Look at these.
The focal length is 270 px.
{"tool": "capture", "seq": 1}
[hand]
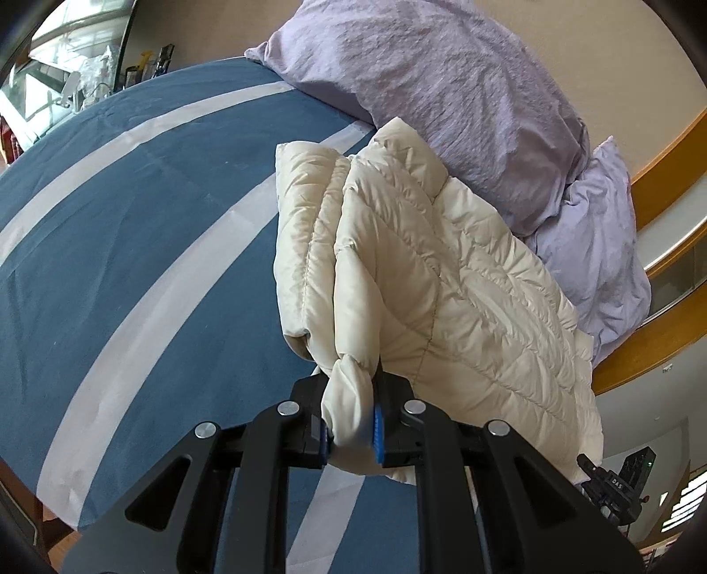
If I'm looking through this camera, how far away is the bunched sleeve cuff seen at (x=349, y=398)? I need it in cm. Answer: 8.4
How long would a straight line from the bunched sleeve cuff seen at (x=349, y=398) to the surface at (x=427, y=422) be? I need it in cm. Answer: 2.7
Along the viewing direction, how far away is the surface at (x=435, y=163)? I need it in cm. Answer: 26.8
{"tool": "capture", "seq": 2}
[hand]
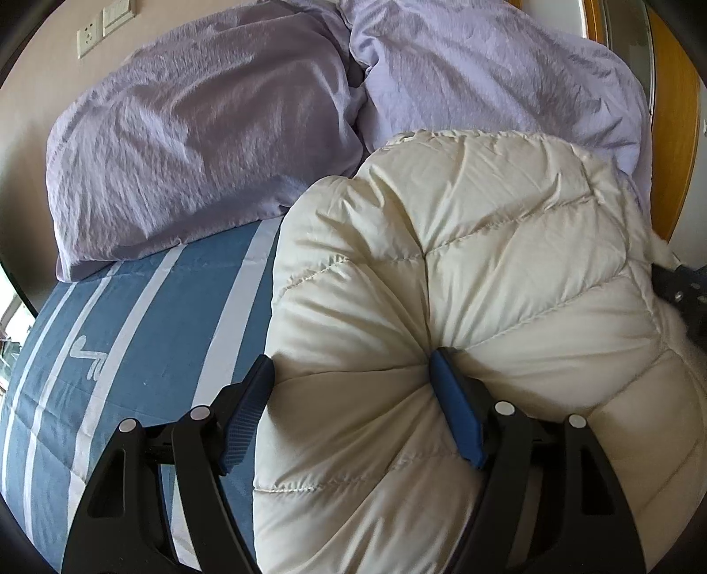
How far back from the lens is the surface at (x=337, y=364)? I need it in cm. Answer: 10.7
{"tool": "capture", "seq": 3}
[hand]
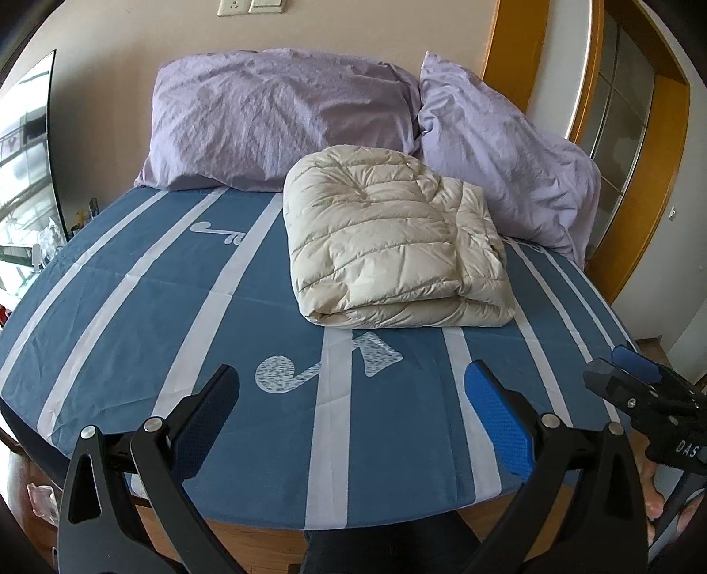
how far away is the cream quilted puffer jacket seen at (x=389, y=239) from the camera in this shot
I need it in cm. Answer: 28.2
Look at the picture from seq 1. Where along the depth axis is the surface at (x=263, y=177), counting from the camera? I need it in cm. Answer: 21.1
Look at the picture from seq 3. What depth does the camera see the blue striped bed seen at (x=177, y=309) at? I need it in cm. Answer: 24.0
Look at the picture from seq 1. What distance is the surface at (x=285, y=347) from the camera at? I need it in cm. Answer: 15.9
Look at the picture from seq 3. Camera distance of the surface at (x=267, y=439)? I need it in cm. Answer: 17.6
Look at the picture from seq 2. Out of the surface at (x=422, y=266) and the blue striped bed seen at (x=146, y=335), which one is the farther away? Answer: blue striped bed seen at (x=146, y=335)
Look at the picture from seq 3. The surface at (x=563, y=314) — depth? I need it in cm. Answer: 37.4
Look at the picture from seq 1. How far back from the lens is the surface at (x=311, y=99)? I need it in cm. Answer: 32.6
